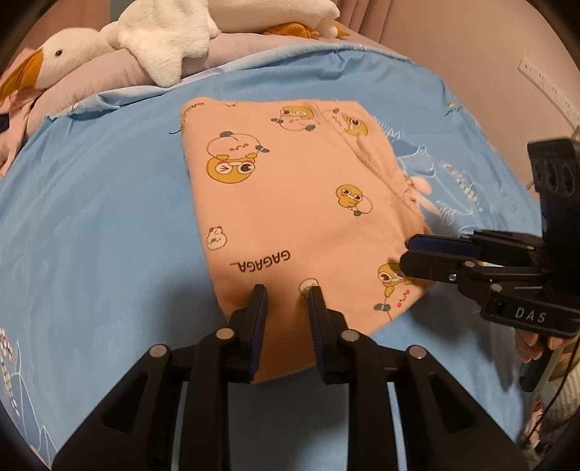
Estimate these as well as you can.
| true distance the spot at x=479, y=244 to the spot at x=469, y=261 | 42 mm |
| the spot at x=253, y=405 z distance from camera | 94 mm |
| farther of the spot at x=469, y=261 and the spot at x=479, y=244 | The spot at x=479, y=244 |
| 3D dist the spot at x=142, y=321 to the spot at x=375, y=220 | 167 mm |
| sensor-to-spot at x=375, y=220 distance | 150 mm |
| the spot at x=347, y=95 depth value | 310 mm |
| the spot at x=142, y=321 or the spot at x=181, y=176 in front | The spot at x=142, y=321 |
